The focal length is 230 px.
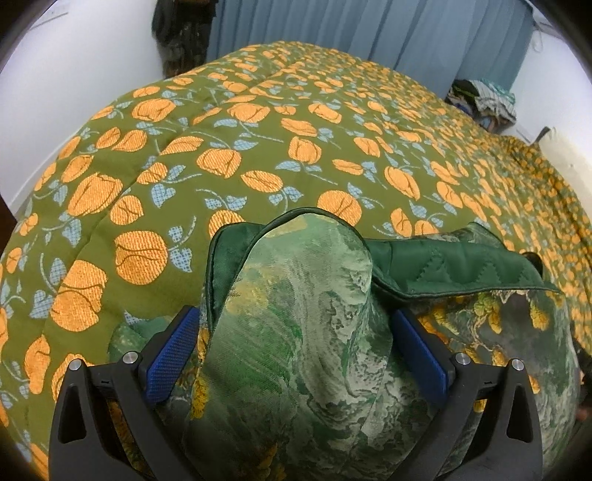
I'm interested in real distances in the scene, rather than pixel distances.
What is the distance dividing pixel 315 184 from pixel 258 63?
429 millimetres

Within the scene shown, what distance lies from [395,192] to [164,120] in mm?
239

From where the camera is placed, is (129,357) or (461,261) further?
(461,261)

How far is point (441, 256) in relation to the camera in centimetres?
10.8

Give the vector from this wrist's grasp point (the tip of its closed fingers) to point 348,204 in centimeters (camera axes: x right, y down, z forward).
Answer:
(4.1, -6.5, 3.7)

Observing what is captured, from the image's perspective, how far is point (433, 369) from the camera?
0.063 metres

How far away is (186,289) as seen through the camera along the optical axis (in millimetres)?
103

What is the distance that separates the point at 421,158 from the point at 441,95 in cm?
200.3

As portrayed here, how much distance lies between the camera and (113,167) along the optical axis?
13.3cm

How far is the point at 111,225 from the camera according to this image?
108 mm

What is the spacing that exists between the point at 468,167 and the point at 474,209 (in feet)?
0.532

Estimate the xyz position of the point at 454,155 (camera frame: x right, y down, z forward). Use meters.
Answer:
(0.295, -0.166, 0.326)

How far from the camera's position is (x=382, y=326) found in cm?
9.8

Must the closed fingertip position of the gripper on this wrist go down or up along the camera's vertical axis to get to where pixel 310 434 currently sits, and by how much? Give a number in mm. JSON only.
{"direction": "down", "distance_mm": 37}

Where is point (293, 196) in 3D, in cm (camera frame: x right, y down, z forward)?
(-0.1, -3.4, 15.7)

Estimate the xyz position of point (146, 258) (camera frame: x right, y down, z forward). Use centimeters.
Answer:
(-8.0, 0.7, 10.4)

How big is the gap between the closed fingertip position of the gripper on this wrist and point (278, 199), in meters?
0.070

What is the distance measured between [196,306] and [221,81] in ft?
1.092

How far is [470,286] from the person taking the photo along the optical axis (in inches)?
4.03

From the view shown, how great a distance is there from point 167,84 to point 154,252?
266 mm

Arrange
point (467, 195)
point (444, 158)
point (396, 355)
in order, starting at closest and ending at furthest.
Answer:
point (396, 355), point (467, 195), point (444, 158)

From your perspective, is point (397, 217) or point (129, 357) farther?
point (397, 217)

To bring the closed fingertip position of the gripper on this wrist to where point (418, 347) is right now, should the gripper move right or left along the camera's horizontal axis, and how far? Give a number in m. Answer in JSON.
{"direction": "right", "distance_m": 0.050}

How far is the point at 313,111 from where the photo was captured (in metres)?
0.246

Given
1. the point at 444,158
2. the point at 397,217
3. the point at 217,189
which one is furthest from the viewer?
the point at 444,158

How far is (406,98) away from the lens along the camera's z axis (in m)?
0.538

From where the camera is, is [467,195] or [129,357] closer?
[129,357]
